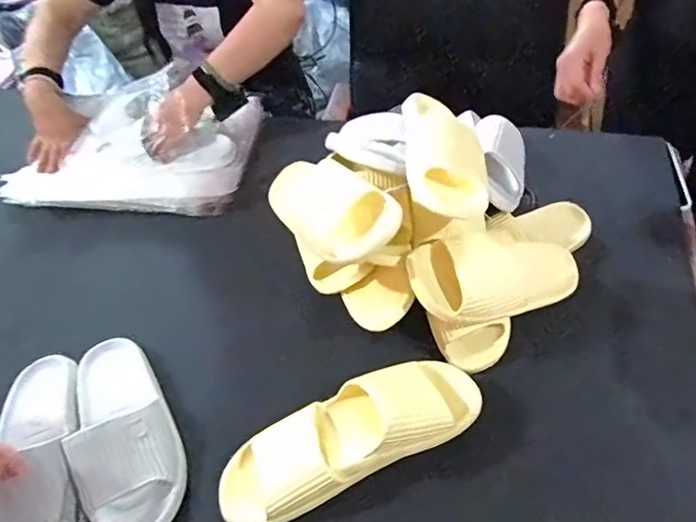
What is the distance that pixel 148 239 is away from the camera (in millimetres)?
1043

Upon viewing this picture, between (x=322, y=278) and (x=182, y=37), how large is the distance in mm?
763

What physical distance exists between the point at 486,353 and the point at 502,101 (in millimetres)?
785

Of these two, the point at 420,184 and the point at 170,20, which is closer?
the point at 420,184

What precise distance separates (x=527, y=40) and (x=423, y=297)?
2.774ft

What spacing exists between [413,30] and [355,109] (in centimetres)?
22.5

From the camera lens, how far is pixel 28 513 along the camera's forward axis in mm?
610

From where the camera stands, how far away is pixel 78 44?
229.2 centimetres

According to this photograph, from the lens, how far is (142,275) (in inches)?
40.89

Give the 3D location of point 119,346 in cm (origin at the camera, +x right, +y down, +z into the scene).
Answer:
(-32.0, 12.1, 77.6)

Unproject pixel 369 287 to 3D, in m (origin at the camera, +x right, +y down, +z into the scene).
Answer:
(0.029, 0.035, 0.706)

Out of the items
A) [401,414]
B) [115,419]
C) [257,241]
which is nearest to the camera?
[401,414]

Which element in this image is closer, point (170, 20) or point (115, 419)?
point (115, 419)

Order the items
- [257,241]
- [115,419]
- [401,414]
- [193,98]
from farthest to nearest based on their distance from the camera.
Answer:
1. [257,241]
2. [193,98]
3. [115,419]
4. [401,414]

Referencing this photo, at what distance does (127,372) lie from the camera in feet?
2.411

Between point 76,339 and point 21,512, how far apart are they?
406 millimetres

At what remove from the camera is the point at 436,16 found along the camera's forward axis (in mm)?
1226

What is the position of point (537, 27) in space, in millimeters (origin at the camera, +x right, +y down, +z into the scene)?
(420, -516, 1174)

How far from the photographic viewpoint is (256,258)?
3.645 feet

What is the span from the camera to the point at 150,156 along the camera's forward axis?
97.8 centimetres

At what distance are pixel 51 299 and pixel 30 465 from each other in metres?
0.413

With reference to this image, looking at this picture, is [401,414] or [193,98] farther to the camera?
[193,98]

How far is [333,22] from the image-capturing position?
2361 millimetres
